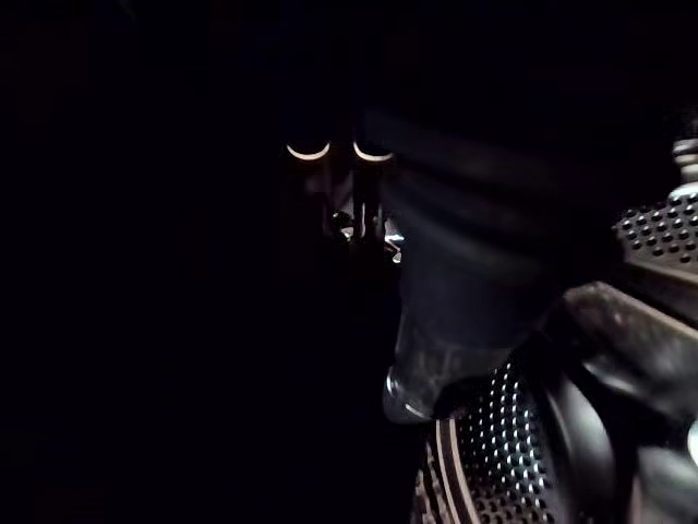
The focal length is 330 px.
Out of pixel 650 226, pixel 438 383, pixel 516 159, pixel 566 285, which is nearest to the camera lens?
pixel 516 159

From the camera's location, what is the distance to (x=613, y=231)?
0.063 meters

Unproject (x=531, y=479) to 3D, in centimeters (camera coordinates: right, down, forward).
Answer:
(18.4, 21.9, 34.9)

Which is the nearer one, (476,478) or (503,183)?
(503,183)

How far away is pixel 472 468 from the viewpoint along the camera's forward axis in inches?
15.62

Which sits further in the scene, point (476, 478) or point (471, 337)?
point (476, 478)

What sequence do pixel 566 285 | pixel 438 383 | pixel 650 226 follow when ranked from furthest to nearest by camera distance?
1. pixel 650 226
2. pixel 438 383
3. pixel 566 285

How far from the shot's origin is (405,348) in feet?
0.312

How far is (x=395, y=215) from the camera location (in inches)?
2.55

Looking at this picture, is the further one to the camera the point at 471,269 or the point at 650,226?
the point at 650,226

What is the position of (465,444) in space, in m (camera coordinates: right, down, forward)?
(0.135, 0.215, 0.413)

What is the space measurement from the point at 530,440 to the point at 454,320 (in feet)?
1.213

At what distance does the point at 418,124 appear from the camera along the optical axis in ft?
0.169

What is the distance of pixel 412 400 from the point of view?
4.29 inches

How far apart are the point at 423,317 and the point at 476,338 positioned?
13 millimetres

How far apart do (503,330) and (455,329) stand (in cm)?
1.0

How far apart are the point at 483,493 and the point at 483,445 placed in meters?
0.049

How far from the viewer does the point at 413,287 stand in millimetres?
75

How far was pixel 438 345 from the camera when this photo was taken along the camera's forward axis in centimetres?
8.4

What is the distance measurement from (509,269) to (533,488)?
0.396m

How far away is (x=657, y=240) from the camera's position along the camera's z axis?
0.312m

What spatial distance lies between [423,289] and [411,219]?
0.018m

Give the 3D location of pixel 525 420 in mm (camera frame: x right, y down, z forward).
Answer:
(186, 164, 366)
